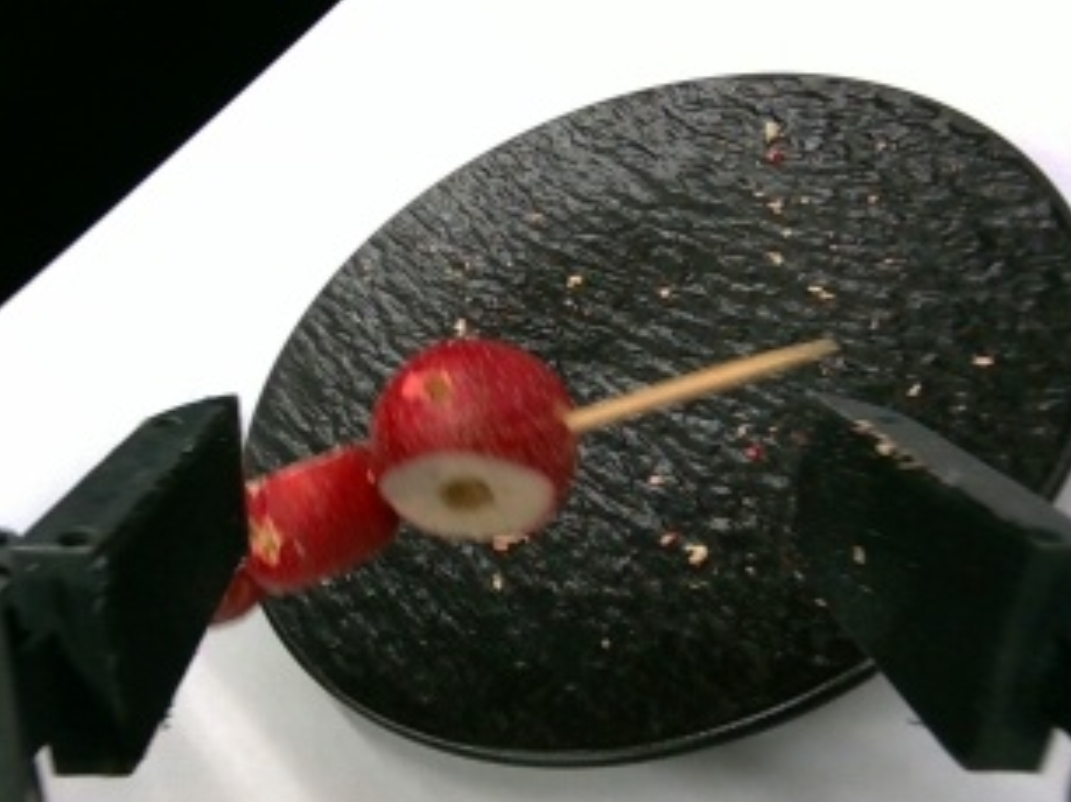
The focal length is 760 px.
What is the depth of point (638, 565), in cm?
15.8
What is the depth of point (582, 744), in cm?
13.2
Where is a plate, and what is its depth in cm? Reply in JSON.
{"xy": [729, 218], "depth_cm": 20.8}
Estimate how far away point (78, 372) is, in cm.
36.8
